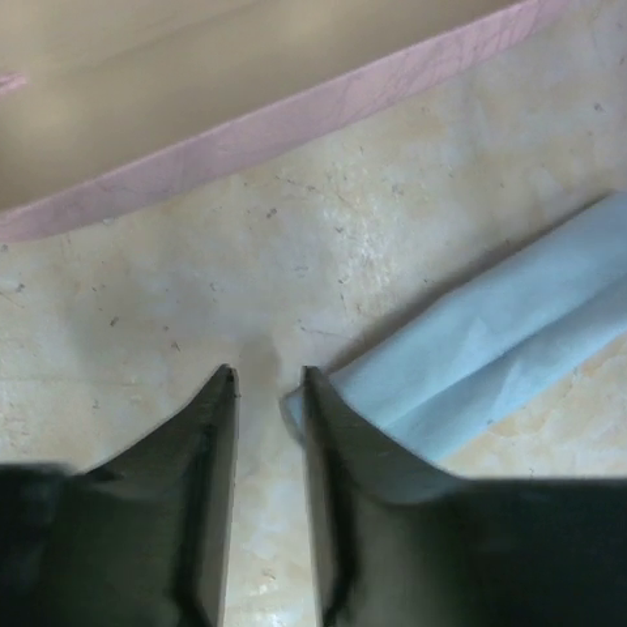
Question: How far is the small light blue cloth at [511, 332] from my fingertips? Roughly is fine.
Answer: Looks like 78 mm.

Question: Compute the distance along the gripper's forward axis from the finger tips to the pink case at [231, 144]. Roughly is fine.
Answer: 13 mm.

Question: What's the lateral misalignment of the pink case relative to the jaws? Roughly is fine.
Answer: That's 8 mm to the left.

